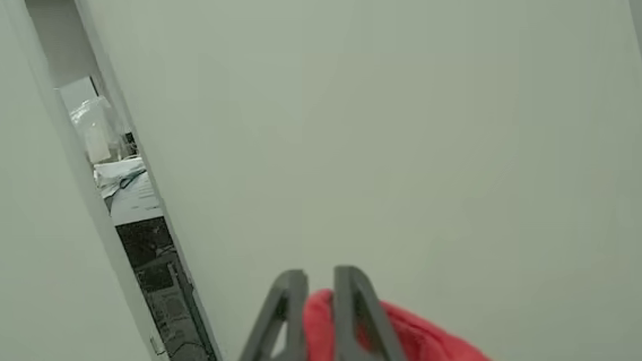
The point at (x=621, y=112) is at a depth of 22.0 in.
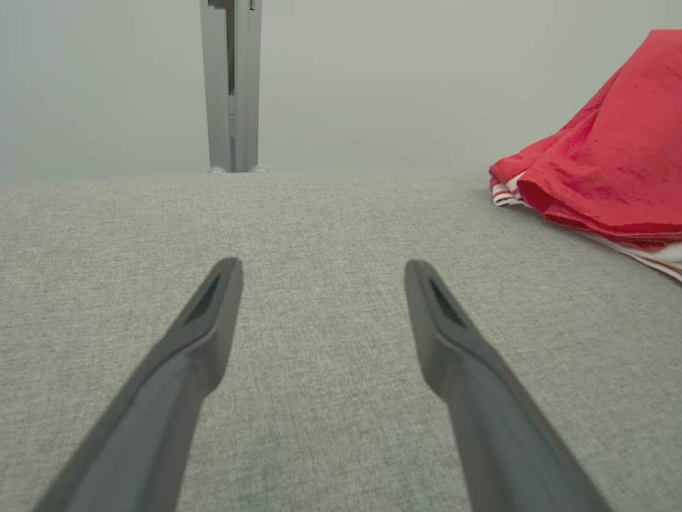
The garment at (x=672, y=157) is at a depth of 11.2 in.
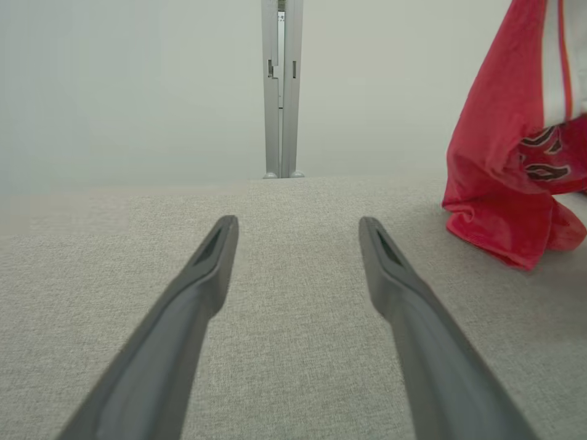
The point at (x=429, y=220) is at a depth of 13.8 in.
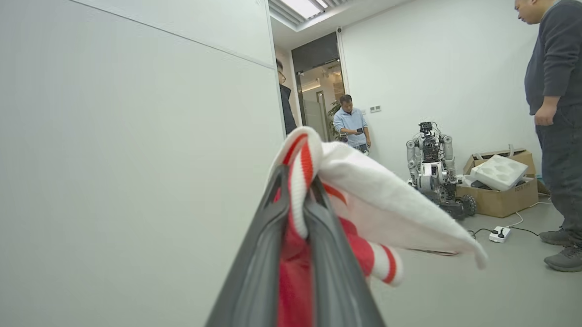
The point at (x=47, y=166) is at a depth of 16.3 in.
